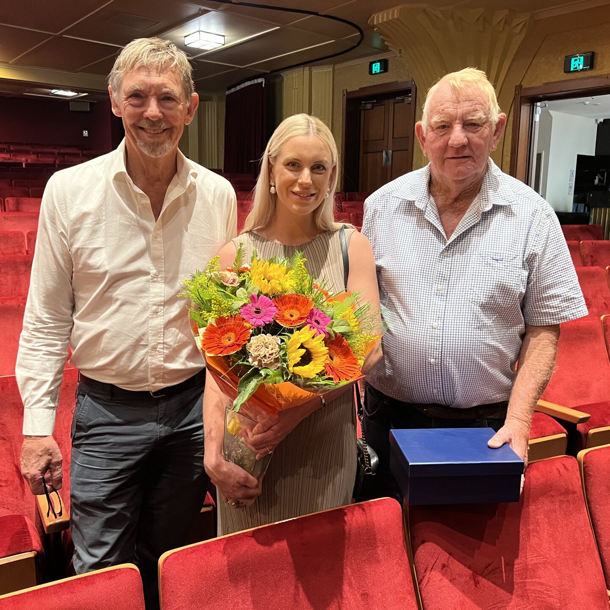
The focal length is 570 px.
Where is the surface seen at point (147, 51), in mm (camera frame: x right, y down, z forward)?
(-341, -547, 1233)

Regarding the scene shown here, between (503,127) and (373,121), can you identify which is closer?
(503,127)

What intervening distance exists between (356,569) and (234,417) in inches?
14.1

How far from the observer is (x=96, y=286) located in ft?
4.21

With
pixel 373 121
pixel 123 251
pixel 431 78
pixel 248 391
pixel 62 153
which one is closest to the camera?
pixel 248 391

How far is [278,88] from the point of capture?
10133mm

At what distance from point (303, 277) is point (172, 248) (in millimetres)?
466

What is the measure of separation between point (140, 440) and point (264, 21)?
673 cm

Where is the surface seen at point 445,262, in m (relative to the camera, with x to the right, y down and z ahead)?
(0.34, -0.10, 1.36)

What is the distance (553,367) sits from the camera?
1.34m

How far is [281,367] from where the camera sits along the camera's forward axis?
87cm

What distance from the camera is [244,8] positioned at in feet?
21.0

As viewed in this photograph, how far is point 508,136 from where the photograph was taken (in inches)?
256

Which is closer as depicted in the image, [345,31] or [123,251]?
[123,251]

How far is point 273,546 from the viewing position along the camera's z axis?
1005 mm

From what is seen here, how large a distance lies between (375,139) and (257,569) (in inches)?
336

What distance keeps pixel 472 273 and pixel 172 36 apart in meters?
7.50

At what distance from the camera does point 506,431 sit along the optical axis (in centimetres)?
119

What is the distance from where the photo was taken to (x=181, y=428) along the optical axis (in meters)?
1.33

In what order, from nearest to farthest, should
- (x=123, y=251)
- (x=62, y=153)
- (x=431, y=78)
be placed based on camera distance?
1. (x=123, y=251)
2. (x=431, y=78)
3. (x=62, y=153)

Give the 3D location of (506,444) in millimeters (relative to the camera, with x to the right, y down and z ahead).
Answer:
(408, 283, 1156)

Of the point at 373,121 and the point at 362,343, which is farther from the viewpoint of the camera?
the point at 373,121

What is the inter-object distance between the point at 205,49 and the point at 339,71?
212 centimetres
